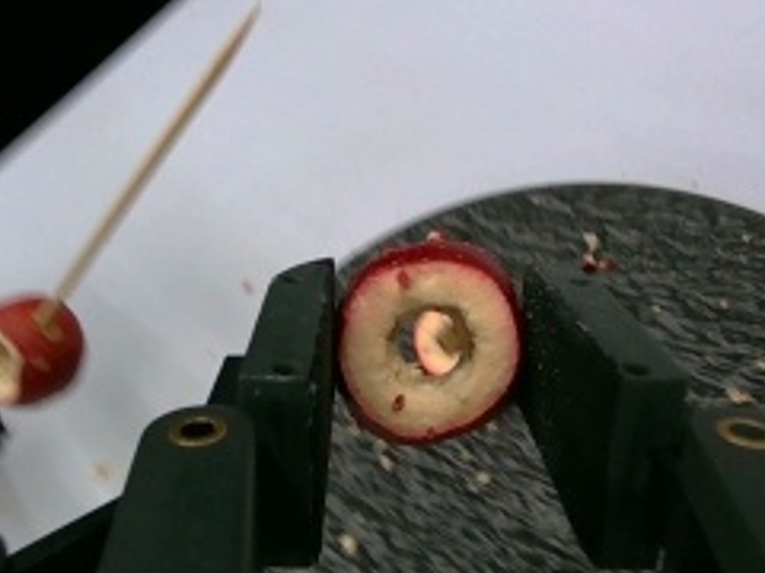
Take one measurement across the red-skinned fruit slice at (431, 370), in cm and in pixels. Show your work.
Actual size: about 2.8 cm
Edges: (421, 244), (437, 441)
Size in pixels = sqrt((437 - 421)^2 + (441 - 244)^2) = 198 px
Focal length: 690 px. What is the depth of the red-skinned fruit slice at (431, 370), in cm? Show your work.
Distance from the camera = focal length * actual size / size in pixels = 690 * 2.8 / 198 = 9.8 cm
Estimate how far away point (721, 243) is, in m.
0.191
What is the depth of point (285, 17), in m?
0.412
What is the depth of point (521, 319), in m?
0.100
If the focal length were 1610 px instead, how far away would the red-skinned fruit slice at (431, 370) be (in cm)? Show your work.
Distance from the camera = focal length * actual size / size in pixels = 1610 * 2.8 / 198 = 22.8 cm
